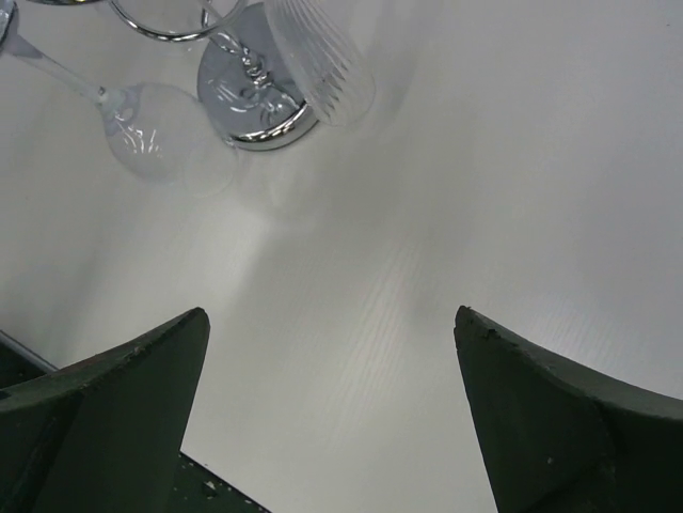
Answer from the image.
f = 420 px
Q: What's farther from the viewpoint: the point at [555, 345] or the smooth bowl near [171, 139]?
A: smooth bowl near [171, 139]
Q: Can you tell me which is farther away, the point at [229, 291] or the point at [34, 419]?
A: point at [229, 291]
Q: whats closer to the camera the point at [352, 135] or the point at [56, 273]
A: point at [352, 135]
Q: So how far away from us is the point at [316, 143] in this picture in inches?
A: 15.9
